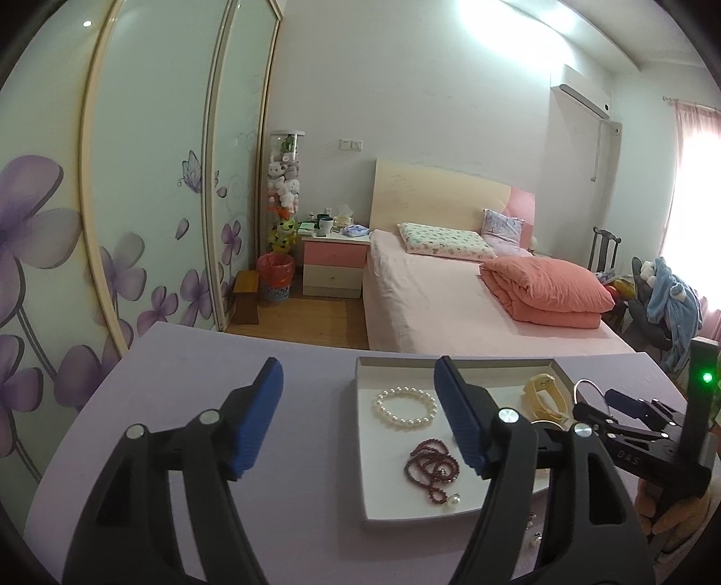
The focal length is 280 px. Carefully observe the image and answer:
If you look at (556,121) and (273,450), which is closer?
(273,450)

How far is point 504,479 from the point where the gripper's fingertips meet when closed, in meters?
0.089

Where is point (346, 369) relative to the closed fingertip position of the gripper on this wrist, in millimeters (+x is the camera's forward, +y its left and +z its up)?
(233, 17, -67)

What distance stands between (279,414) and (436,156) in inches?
86.03

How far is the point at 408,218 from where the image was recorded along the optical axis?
6.853 ft

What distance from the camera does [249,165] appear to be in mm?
1699

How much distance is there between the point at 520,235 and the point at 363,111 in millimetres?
1670

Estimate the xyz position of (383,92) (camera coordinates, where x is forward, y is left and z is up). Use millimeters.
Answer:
(1701, -183, 1545)

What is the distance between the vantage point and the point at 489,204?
2.059 metres

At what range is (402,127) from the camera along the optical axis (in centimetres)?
184.0

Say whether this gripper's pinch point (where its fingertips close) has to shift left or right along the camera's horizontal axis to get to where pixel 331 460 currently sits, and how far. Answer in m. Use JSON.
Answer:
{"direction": "left", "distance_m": 0.027}

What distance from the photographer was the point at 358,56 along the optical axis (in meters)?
1.550

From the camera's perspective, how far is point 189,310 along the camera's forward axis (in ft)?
3.762

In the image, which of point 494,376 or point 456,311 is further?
point 456,311

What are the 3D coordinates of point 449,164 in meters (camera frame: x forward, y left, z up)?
(1.976, -0.723, 1.044)

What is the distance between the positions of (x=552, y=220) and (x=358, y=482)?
292.4cm

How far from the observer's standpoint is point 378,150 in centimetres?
191.7

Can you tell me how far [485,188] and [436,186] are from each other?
44.9cm

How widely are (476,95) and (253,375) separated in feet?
8.152

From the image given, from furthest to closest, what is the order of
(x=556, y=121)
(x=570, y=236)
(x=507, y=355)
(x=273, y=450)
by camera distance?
1. (x=570, y=236)
2. (x=556, y=121)
3. (x=507, y=355)
4. (x=273, y=450)

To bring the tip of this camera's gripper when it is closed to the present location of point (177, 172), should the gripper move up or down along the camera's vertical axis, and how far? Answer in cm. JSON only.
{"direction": "up", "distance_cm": 53.8}

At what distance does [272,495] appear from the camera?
0.193 metres

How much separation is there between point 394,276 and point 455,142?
1.360m

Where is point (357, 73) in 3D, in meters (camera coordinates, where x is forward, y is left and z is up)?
(1.620, 0.013, 1.684)

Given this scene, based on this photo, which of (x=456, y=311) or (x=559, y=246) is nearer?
(x=456, y=311)

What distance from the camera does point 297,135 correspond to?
5.563 feet

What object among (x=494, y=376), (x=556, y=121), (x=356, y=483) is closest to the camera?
(x=356, y=483)
